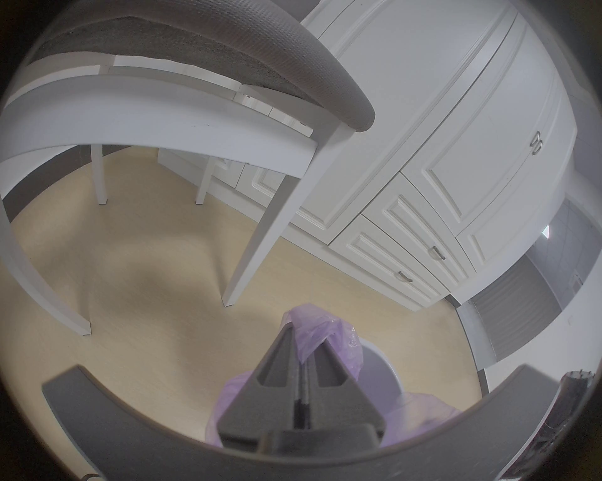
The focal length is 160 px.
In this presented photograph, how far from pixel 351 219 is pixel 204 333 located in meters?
0.529

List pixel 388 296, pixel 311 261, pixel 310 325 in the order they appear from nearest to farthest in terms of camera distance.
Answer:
1. pixel 310 325
2. pixel 311 261
3. pixel 388 296

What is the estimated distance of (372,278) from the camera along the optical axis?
710 mm

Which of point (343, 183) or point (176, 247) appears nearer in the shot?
point (176, 247)

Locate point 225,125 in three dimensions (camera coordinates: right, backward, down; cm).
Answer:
(-4.7, -8.3, -7.2)

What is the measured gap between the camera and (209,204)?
21.15 inches

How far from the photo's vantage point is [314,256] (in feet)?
2.218

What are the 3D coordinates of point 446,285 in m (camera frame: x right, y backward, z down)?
(0.774, -0.664, 0.235)

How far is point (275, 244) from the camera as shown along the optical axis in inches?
23.55

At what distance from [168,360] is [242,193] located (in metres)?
0.512

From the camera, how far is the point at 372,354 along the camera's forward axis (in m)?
0.201

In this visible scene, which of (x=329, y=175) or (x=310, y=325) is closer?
(x=310, y=325)

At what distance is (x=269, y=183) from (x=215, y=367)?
51.3 centimetres

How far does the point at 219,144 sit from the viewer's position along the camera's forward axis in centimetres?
9.0

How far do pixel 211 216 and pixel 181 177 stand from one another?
244 millimetres

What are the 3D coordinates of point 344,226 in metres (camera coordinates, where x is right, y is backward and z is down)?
(0.153, -0.562, -0.052)

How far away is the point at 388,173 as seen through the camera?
42.7 centimetres

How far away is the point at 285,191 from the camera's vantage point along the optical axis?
6.90 inches

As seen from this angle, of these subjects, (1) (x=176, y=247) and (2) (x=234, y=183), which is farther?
(2) (x=234, y=183)

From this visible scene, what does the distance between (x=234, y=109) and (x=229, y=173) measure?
0.489 metres

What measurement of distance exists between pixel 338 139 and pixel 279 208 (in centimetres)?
9.6

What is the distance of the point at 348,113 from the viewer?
3.75 inches

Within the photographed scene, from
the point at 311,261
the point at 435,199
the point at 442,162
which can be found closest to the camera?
the point at 442,162
